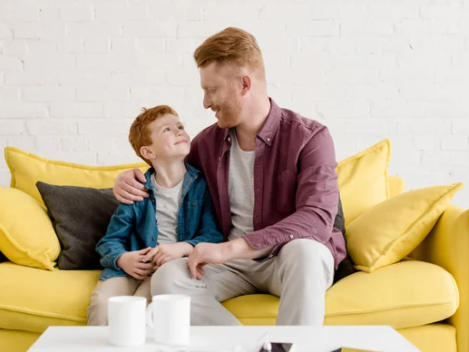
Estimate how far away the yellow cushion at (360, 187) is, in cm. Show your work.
Edges: (387, 138), (345, 225)
True span ≈ 38.5 cm
Apparent span = sqrt((387 - 345)^2 + (225 - 138)^2) = 97 px
Focal length ≈ 650 px
Depth = focal length * true span / apparent span = 650 * 38.5 / 97 = 258.0 cm
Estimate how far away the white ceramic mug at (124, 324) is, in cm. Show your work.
Edges: (127, 296), (127, 346)
True span ≈ 10.2 cm
Apparent span = 346 - 296 = 50 px
Depth = focal length * true span / apparent span = 650 * 10.2 / 50 = 132.6 cm
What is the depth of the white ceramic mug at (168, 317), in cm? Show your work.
Edges: (169, 294), (169, 344)
True span ≈ 10.2 cm
Apparent span = 344 - 294 = 50 px
Depth = focal length * true span / apparent span = 650 * 10.2 / 50 = 132.6 cm
